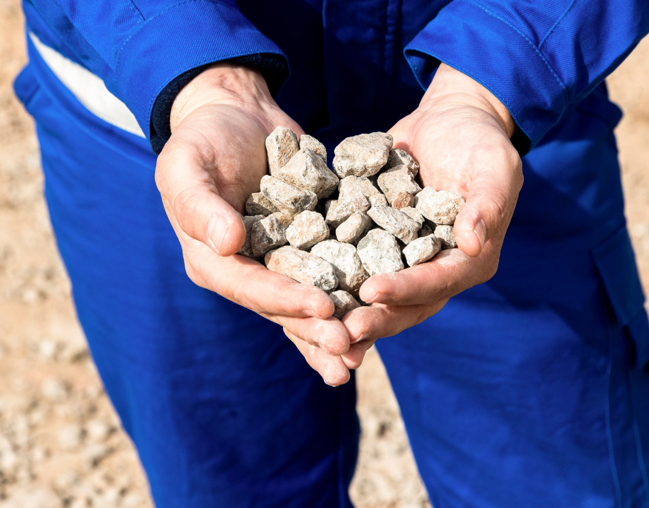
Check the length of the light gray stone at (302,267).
Roughly 4.1 centimetres.

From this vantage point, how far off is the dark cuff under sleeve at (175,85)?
Roughly 58.8 centimetres.

